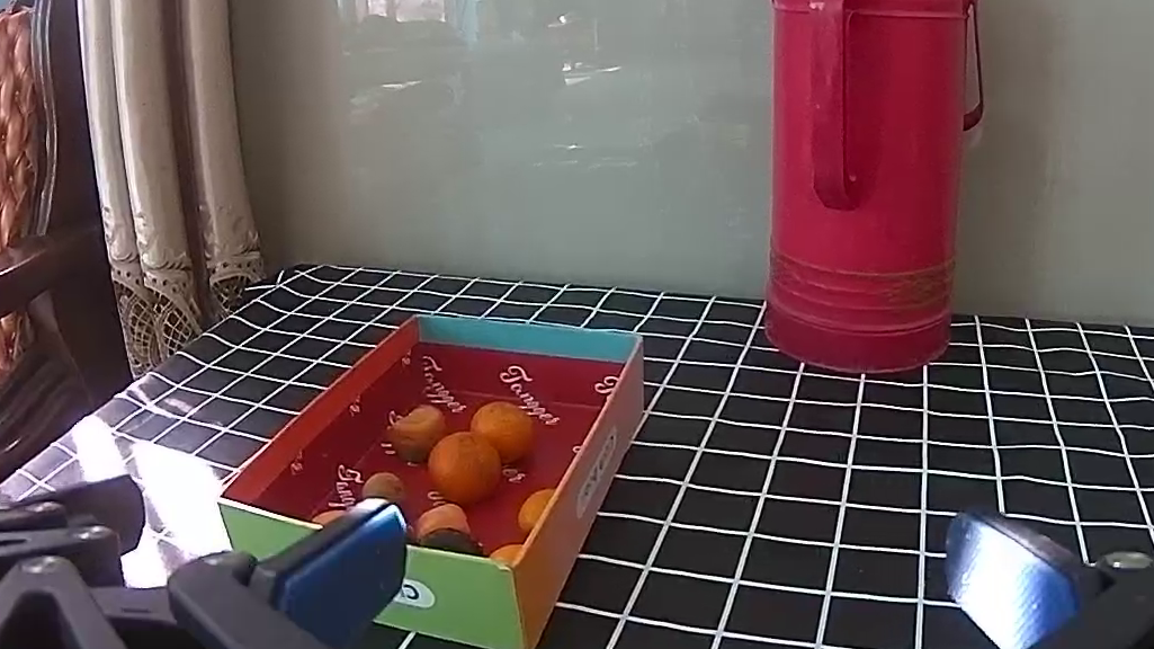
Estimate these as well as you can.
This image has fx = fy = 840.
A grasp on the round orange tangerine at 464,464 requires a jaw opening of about 4.1 centimetres.
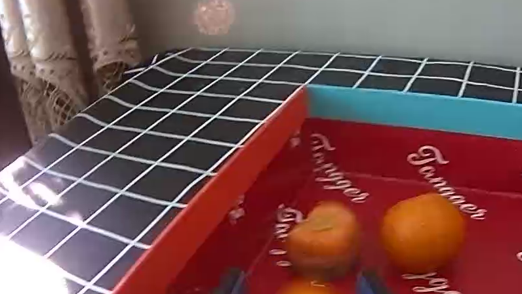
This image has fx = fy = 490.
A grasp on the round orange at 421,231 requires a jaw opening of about 3.8 centimetres.
